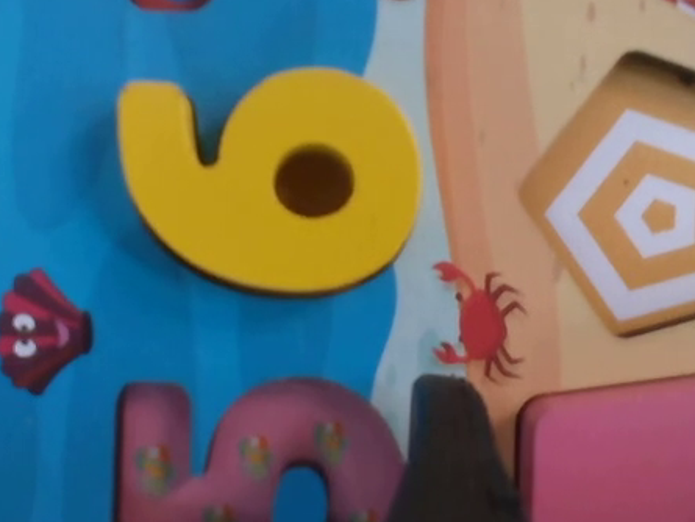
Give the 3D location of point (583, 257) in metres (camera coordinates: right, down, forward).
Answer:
(0.032, -0.001, 0.129)

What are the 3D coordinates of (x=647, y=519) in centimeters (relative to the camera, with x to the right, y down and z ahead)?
(3.9, 3.4, 12.7)

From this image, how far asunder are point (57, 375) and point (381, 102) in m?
0.057

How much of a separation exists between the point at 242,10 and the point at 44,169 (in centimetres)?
3.5

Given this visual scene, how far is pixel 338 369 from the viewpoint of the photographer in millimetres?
128

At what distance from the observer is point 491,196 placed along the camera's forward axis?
0.128 m

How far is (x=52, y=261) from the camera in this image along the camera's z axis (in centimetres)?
12.8

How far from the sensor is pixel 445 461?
3.53 inches

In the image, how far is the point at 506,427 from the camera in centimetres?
12.8

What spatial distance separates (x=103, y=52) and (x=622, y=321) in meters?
0.079

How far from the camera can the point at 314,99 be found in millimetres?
120

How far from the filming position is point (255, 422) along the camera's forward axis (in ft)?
0.422

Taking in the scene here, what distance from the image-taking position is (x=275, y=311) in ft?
0.420

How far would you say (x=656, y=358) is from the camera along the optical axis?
12.9cm

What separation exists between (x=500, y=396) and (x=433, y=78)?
0.043 m

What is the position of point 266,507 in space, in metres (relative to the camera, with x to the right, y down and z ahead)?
(-0.011, 0.033, 0.129)

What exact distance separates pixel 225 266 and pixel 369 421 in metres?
0.029

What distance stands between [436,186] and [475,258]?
0.011m
